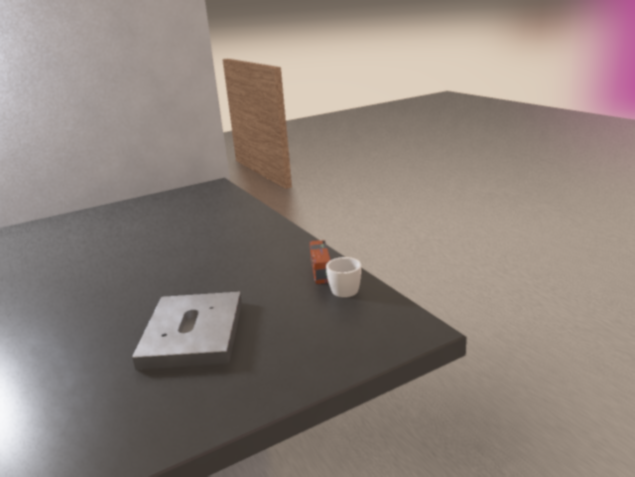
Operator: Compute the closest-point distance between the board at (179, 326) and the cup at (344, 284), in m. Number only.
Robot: 0.12
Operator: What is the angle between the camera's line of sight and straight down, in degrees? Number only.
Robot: 66
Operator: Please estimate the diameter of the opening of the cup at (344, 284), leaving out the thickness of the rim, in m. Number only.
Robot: 0.04
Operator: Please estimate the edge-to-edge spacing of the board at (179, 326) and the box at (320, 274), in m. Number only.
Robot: 0.11
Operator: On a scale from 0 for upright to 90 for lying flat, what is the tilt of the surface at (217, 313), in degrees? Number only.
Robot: 89
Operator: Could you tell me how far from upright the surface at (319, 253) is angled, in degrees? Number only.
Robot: 90
